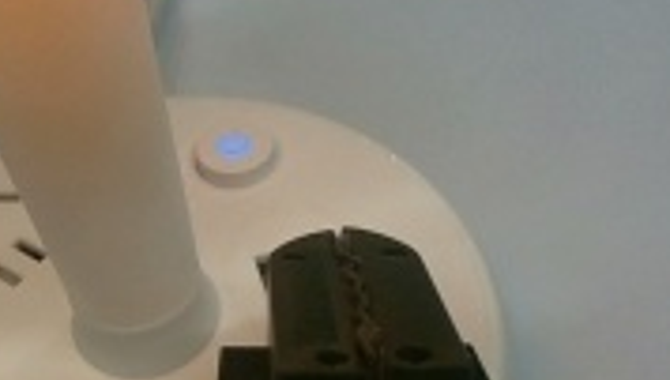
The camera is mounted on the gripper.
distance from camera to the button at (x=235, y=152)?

15.6 cm

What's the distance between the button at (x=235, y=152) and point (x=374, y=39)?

9.1 cm

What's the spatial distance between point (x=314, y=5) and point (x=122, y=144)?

15.8 cm

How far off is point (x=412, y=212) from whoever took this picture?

15.0 cm

